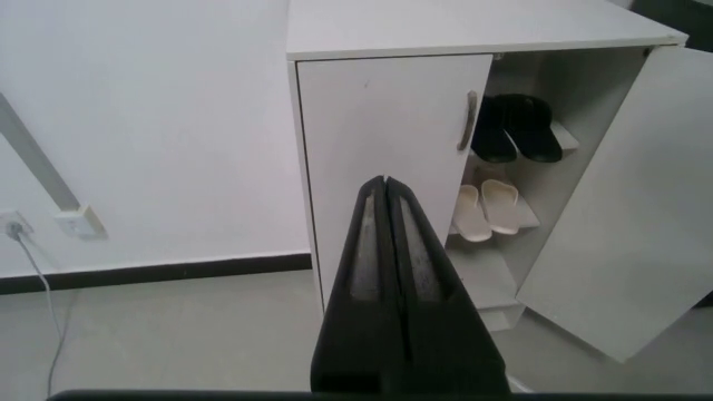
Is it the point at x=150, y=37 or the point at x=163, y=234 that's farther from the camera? the point at x=163, y=234
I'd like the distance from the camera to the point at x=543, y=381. 91.6 centimetres
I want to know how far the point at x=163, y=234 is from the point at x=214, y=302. 23.8 centimetres
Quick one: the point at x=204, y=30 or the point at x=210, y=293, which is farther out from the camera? the point at x=210, y=293
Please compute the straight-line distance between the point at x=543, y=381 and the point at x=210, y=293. 92.3 centimetres
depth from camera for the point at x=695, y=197 54.0 centimetres
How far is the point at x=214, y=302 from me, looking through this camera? 104.3 centimetres
